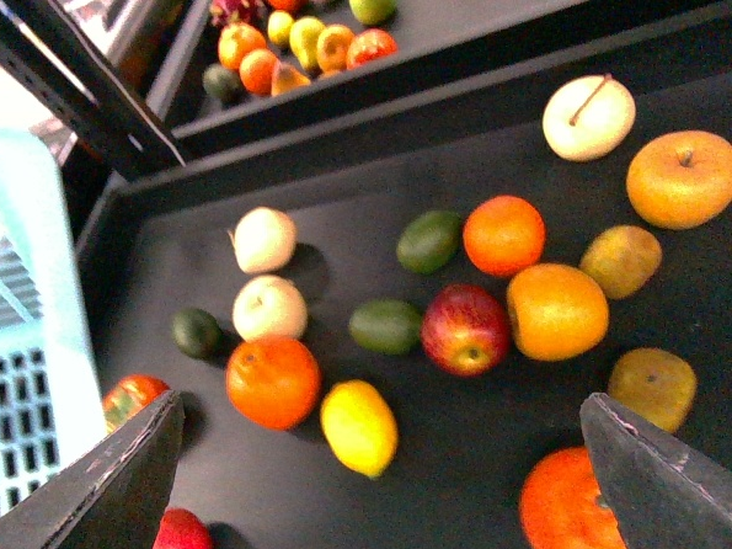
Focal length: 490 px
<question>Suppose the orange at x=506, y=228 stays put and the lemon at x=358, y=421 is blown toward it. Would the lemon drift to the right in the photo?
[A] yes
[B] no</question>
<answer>[A]</answer>
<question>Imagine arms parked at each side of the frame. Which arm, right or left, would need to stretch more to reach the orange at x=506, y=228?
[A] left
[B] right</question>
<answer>[A]</answer>
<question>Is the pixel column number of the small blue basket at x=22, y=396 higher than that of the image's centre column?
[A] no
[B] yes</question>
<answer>[A]</answer>
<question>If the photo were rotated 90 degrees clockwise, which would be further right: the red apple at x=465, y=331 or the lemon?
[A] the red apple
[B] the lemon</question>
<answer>[A]</answer>
